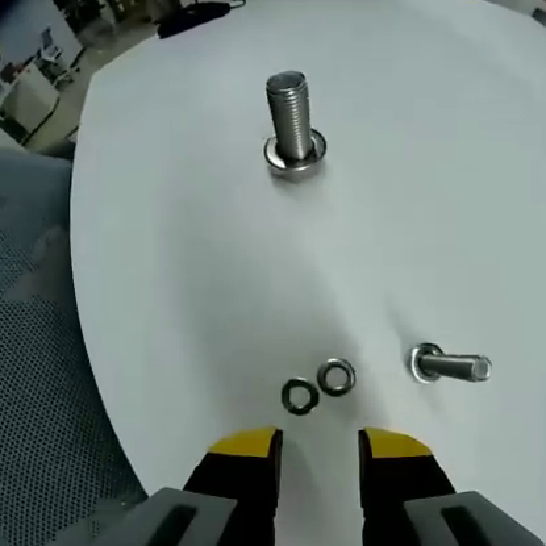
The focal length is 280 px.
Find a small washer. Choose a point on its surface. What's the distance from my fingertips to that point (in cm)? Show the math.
Where the fingertips would meet: at (332, 423), depth ≈ 12.8 cm
Small washer: at (336, 391), depth ≈ 13.5 cm
Ahead = object depth − fingertip depth = 13.5 − 12.8 = 0.7 cm
Right of the fingertips ≈ 0.2 cm
Down from the fingertips ≈ -1.4 cm
Straight-line distance = √(ahead² + right² + down²) = √(0.7² + 0.2² + (-1.4)²) = 1.6 cm
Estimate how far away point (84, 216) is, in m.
0.162
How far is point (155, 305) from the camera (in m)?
0.146
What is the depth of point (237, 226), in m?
0.151
